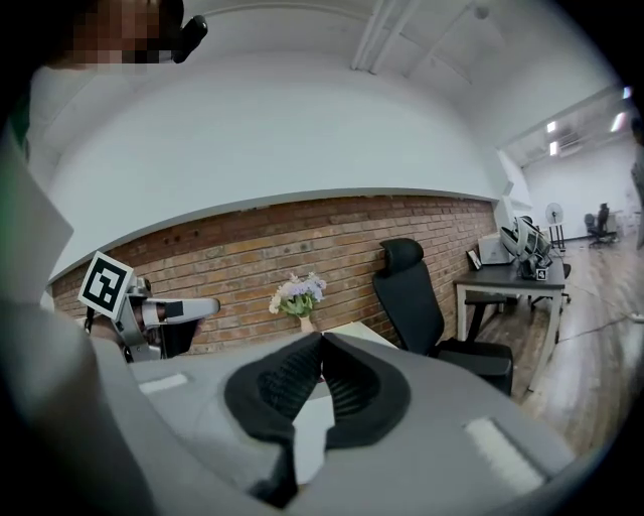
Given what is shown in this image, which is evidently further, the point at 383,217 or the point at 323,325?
the point at 383,217

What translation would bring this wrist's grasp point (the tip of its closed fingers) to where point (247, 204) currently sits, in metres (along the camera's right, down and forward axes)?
(-0.334, -0.294, 0.506)

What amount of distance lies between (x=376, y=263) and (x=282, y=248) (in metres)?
0.525

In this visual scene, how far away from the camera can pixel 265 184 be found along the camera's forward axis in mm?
595

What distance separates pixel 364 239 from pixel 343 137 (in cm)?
58.7

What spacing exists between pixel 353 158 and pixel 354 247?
0.475 metres

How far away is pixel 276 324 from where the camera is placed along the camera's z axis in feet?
2.277

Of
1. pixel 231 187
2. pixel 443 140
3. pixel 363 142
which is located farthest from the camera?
pixel 443 140

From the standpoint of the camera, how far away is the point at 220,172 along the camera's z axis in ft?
1.811

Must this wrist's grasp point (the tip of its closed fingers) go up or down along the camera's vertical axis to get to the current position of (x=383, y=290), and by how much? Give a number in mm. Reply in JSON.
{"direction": "down", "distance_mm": 90}

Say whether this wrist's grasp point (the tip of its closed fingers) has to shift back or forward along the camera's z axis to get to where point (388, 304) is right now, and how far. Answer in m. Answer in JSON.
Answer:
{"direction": "forward", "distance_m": 0.516}

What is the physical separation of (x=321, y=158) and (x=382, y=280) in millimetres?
650

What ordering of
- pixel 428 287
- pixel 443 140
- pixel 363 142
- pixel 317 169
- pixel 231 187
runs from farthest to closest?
1. pixel 443 140
2. pixel 428 287
3. pixel 363 142
4. pixel 317 169
5. pixel 231 187

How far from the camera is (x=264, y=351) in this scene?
7.5 cm

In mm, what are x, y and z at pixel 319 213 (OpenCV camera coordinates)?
(-24, -239, 786)

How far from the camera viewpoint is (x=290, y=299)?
64.7 centimetres

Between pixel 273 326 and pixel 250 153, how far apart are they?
0.832 m

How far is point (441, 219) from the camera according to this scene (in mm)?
1021

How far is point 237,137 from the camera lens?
0.580 metres

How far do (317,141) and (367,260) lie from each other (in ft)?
2.269

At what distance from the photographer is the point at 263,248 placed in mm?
709

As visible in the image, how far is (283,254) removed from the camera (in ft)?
2.392

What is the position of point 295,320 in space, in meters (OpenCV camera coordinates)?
(-0.142, 0.310, 0.716)

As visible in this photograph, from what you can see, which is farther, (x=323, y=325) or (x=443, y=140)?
(x=443, y=140)

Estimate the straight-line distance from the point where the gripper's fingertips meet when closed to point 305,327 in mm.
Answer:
615

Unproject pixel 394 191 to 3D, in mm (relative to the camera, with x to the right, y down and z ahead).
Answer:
(422, -395, 818)

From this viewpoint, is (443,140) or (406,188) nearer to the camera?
(406,188)
